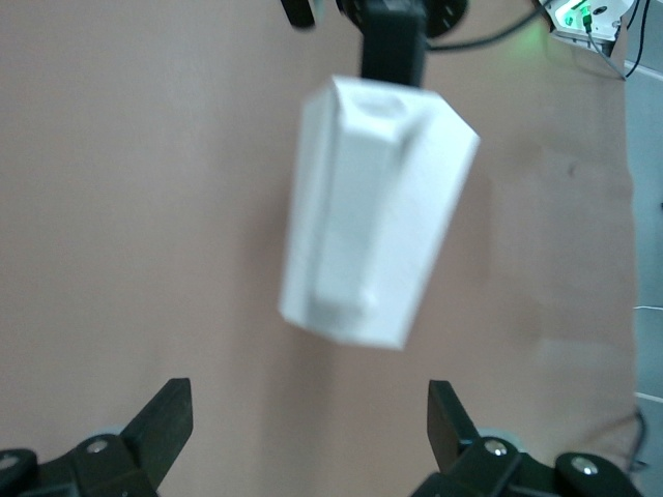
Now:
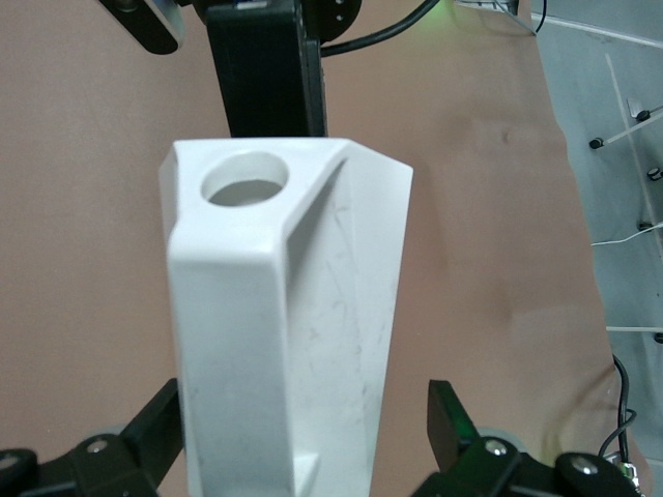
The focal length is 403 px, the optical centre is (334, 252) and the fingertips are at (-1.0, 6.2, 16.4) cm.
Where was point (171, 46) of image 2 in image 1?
[310, 24]
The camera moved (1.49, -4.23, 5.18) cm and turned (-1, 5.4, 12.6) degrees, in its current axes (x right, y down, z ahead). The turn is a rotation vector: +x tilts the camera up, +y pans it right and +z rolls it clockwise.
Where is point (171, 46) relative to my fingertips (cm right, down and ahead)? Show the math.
In image 1: (310, 24)
Lens distortion: small
Without the rotation = (310, 24) rotated by (1, -5.4, -12.6) degrees = (220, 26)
Disparity in x = 220 - 171 = 49 px
Pixels from centre = 220 - 334 = -114 px
Depth = (focal length * move right - pixels from centre * move ahead) / disparity = (403 * 1.49 - (-114) * 5.18) / 49 = (600.47 - (-590.52)) / 49 = 1190.99 / 49 = 24.3 cm
Right of the camera ~ -10.0 cm
Down from the camera ~ -12.6 cm
Offset = (right, down, depth) - fingertips = (-10.0, -12.6, 24.3) - (-1.0, 6.2, 16.4) = (-9.0, -18.8, 7.9) cm
Between the fingers? no
